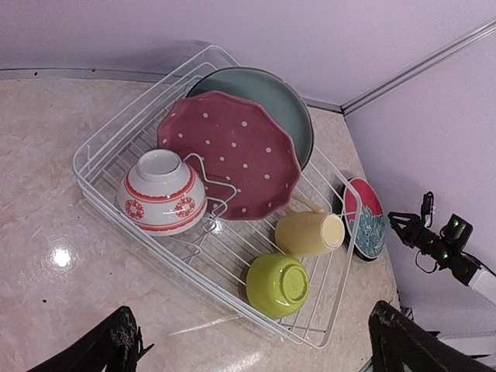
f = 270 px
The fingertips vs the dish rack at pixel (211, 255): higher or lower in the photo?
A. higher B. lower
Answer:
B
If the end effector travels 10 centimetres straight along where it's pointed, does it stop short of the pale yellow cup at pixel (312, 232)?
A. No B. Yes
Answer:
B
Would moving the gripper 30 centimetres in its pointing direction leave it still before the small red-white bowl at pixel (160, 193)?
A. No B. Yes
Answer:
A
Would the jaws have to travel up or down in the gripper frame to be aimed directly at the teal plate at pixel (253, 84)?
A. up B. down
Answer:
A
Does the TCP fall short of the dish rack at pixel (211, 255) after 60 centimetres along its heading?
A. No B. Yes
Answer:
A
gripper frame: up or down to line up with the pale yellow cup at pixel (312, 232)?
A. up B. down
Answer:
B
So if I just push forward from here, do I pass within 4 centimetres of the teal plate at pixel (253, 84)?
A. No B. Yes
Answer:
A
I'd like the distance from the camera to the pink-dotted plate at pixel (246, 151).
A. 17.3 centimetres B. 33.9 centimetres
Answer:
B
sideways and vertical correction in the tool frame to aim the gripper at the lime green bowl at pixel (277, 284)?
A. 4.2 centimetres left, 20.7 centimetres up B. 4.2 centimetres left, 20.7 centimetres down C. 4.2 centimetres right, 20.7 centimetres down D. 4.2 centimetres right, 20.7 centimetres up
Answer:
C
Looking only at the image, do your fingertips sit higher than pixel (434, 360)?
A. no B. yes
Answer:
B
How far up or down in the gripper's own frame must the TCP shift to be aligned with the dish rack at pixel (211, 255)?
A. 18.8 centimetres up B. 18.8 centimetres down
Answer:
B
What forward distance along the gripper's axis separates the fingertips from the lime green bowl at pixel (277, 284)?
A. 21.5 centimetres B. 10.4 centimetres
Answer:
A
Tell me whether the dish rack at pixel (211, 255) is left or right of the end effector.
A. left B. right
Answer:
A
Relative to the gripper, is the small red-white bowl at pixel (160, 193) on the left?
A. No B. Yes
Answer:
B
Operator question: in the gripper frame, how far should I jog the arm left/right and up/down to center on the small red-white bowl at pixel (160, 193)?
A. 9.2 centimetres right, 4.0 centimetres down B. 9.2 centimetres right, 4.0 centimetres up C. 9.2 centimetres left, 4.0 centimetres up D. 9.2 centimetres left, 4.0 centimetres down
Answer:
D
